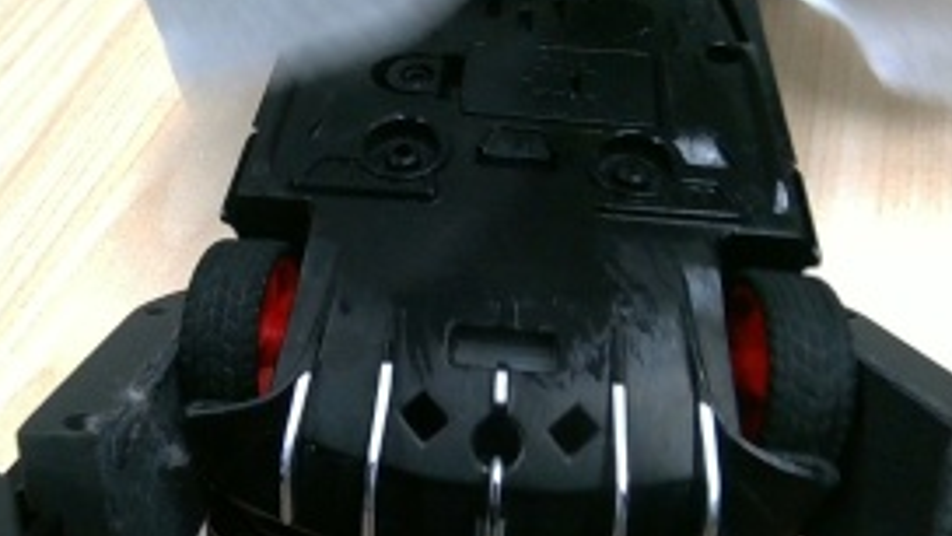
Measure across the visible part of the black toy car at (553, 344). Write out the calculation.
True size ≈ 6.5 cm
Edges: (185, 436), (810, 280)
Size in pixels = sqrt((810 - 185)^2 + (436 - 280)^2) = 644 px
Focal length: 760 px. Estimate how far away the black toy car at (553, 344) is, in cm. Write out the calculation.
Distance from the camera = focal length * true size / size in pixels = 760 * 6.5 / 644 = 7.7 cm
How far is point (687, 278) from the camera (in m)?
0.074
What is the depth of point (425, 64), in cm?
9.3
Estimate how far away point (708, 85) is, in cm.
9.0
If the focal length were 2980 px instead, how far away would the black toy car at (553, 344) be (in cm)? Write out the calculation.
Distance from the camera = focal length * true size / size in pixels = 2980 * 6.5 / 644 = 30.1 cm
